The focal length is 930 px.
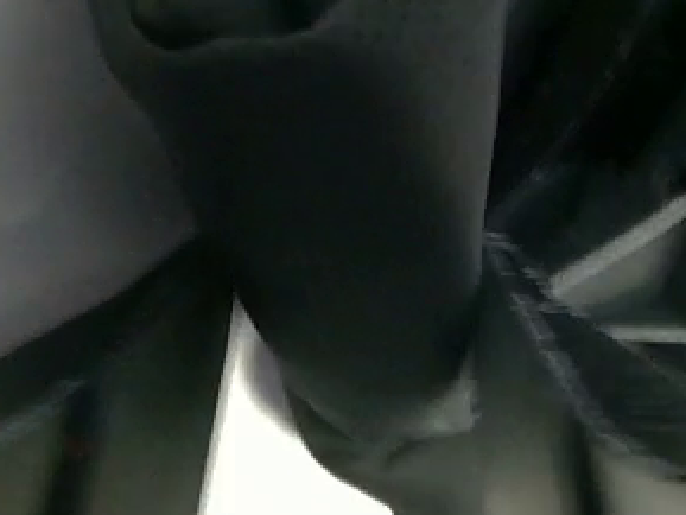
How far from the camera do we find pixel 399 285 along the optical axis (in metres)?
0.117

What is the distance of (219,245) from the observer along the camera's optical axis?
0.117m

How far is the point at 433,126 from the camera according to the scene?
95 mm

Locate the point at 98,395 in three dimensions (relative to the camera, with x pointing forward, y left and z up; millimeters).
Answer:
(84, 21, -12)

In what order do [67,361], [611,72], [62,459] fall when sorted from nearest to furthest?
[62,459], [67,361], [611,72]

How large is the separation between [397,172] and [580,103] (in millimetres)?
136

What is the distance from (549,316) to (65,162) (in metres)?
0.060

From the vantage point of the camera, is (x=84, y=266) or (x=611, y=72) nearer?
(x=84, y=266)

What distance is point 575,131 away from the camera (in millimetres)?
220

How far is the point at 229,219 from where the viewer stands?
10.8cm

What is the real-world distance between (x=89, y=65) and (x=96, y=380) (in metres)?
0.040

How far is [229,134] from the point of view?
3.71 inches

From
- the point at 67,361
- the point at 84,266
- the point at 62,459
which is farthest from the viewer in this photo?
the point at 84,266

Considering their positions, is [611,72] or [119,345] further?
[611,72]

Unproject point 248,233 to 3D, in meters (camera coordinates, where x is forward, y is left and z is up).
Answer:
(0.109, 0.011, 0.003)

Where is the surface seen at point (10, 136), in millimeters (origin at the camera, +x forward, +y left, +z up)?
(103, 37, 14)

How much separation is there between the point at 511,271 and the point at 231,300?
41 mm

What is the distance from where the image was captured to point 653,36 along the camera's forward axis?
21.6 cm

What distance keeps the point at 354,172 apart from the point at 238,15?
0.020 metres

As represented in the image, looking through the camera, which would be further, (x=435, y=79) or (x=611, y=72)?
(x=611, y=72)

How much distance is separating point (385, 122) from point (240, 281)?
38 millimetres

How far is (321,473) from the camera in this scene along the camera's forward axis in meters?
0.257

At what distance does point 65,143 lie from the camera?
111mm
